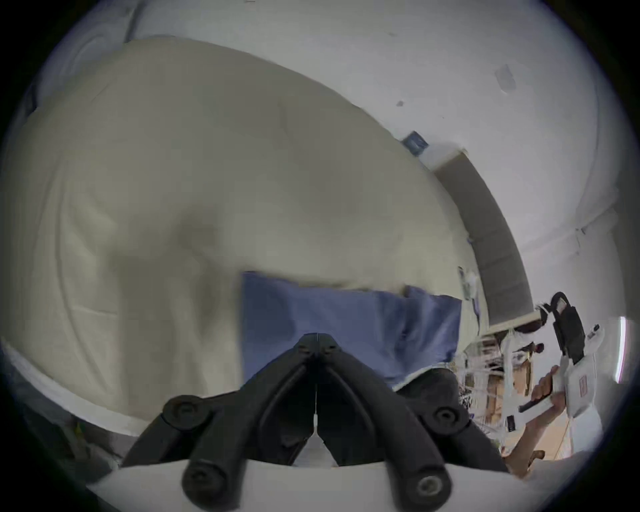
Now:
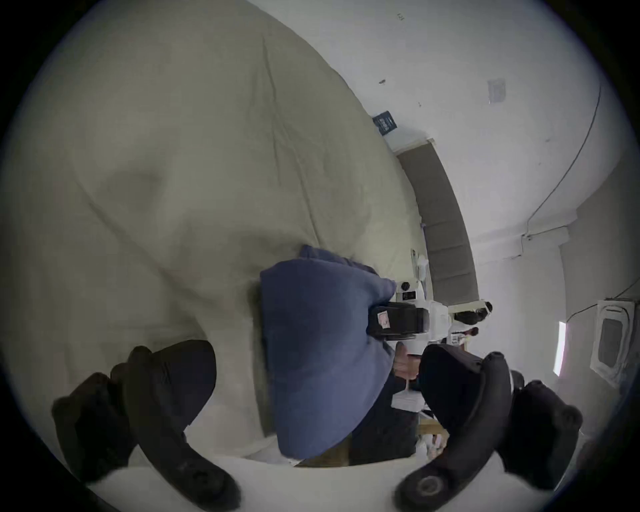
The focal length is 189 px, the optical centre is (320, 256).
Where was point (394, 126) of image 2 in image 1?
[425, 144]
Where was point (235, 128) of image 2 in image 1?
[273, 197]
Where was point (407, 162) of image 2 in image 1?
[445, 177]
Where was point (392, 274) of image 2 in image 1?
[430, 292]
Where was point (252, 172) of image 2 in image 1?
[289, 226]
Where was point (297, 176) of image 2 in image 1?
[323, 222]
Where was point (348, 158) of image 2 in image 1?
[373, 194]
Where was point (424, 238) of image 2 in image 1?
[473, 253]
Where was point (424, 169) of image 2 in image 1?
[463, 181]
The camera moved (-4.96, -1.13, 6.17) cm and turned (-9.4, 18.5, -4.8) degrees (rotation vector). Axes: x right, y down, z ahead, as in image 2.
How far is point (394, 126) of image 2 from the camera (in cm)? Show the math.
Same point in image 1: (425, 144)
Lens distortion: too large to triangulate
Depth: about 103.9 cm
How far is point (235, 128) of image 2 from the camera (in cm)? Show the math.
Same point in image 1: (273, 197)
Lens distortion: too large to triangulate
Depth: about 13.0 cm
